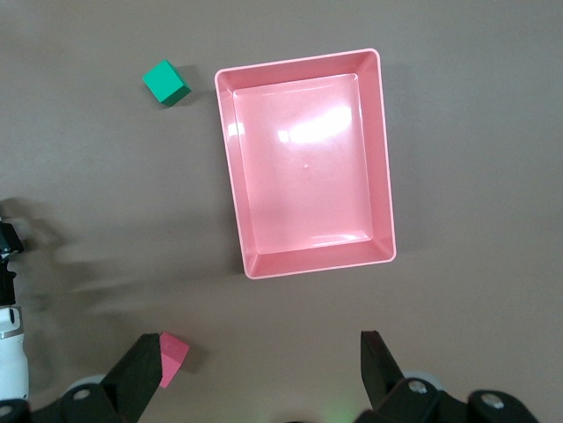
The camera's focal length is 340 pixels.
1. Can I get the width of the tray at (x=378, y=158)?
Roughly 0.243 metres.
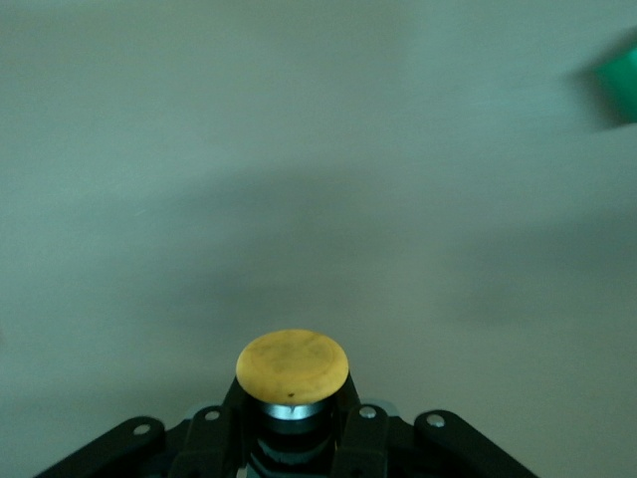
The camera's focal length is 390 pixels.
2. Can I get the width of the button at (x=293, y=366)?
Roughly 0.040 metres.
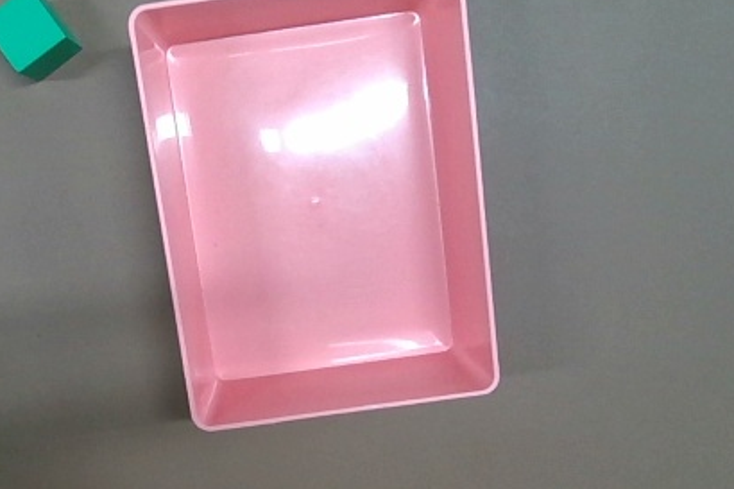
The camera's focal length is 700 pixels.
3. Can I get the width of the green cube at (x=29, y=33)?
Roughly 0.052 metres.
